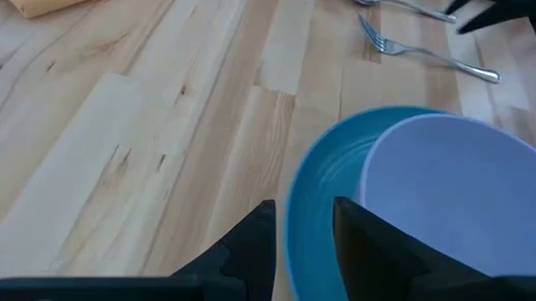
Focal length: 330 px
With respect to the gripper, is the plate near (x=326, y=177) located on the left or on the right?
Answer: Right.
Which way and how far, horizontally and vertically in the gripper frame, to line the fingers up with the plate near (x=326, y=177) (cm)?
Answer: Right: 3.1 centimeters and down: 4.8 centimeters.
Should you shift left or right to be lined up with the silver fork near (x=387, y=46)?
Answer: Right.
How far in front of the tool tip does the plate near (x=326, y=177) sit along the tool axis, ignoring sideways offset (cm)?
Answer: 13.8 centimeters.
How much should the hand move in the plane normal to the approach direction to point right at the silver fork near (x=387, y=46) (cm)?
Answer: Right: 12.5 centimeters and up: 4.5 centimeters.
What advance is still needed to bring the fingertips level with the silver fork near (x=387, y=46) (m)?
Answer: 0.313 meters.
